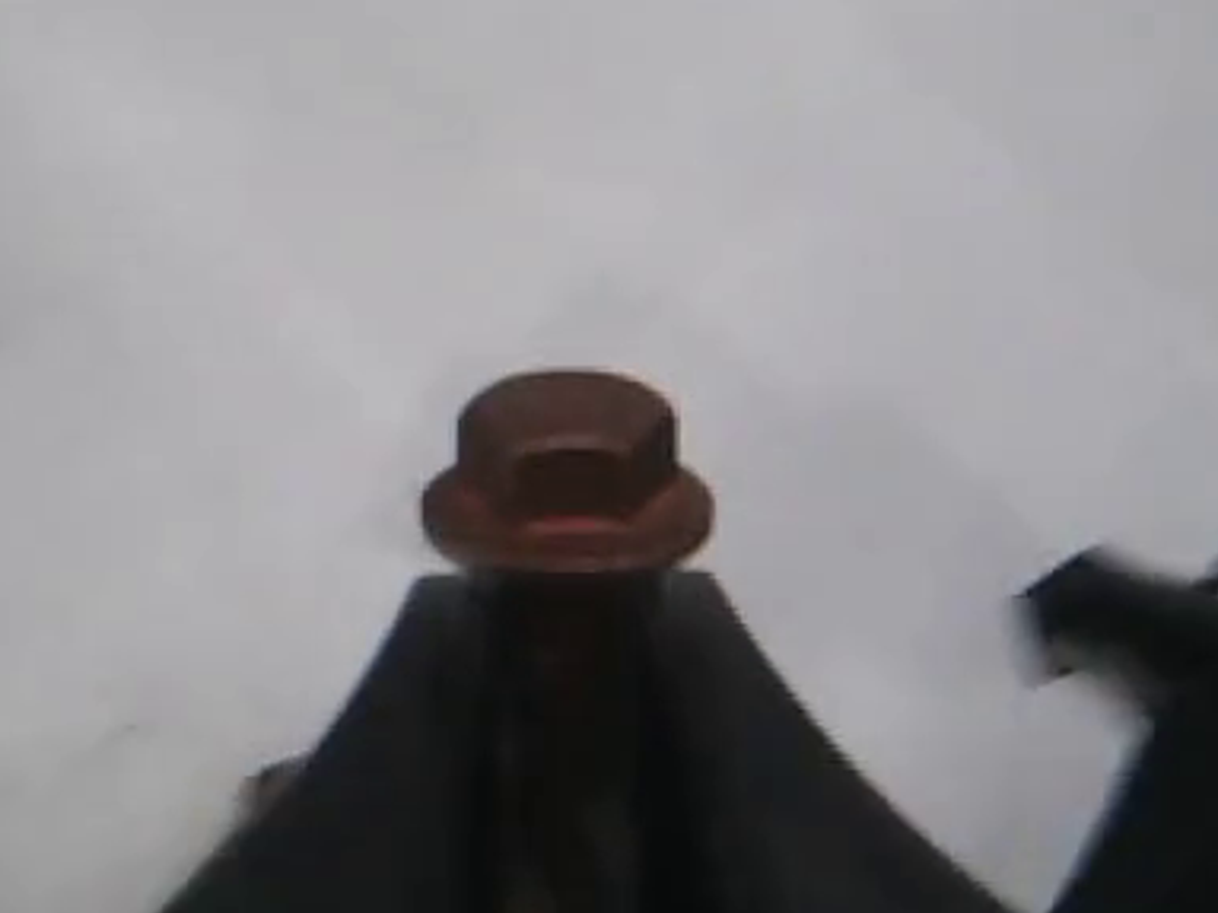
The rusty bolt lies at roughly 10 centimeters from the camera.
